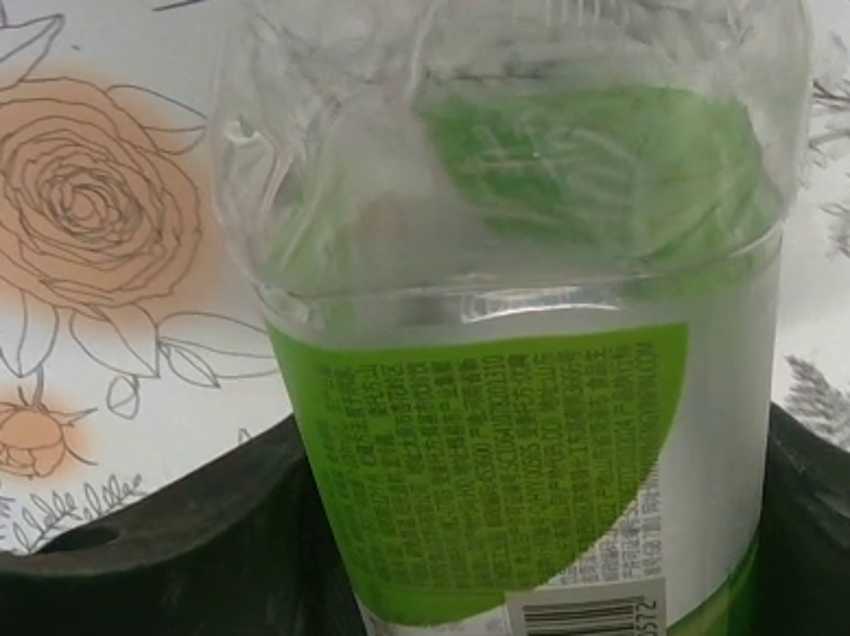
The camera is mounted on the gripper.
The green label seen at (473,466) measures 35 millimeters across.
